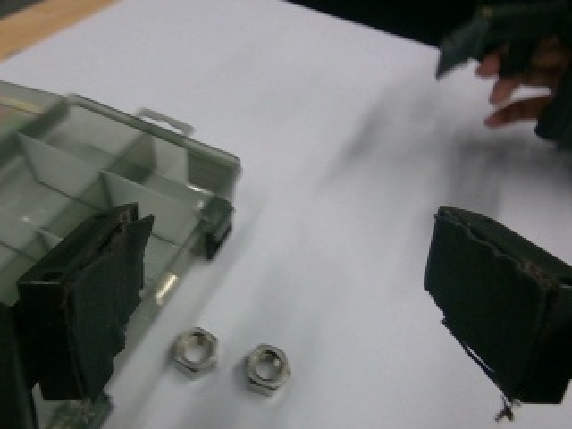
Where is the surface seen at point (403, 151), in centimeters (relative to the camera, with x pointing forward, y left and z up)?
(33.8, -9.8, 5.4)

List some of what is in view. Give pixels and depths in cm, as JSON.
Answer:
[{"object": "box", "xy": [222, 168], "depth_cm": 23.8}, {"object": "nuts", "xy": [195, 351], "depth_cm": 19.6}]

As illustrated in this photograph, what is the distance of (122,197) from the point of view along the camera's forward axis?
0.222m

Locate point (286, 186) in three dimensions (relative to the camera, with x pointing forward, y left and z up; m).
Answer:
(0.287, 0.000, 0.020)

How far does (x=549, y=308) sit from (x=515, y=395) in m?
0.019

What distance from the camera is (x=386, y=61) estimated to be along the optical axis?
0.434 metres

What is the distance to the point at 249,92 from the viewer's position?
0.356 meters

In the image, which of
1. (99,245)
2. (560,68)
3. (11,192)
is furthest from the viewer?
(560,68)

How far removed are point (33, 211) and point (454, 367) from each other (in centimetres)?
26.8

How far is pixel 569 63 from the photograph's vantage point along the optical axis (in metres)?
0.289

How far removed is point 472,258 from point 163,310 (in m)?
0.170

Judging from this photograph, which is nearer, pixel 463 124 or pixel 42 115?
pixel 42 115

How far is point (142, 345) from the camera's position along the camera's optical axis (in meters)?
0.195

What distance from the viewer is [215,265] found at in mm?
233

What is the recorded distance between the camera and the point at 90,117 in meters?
0.253

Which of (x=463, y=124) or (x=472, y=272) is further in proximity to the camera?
(x=463, y=124)

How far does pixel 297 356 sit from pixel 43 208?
0.599ft

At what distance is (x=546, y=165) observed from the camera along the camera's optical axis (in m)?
0.358
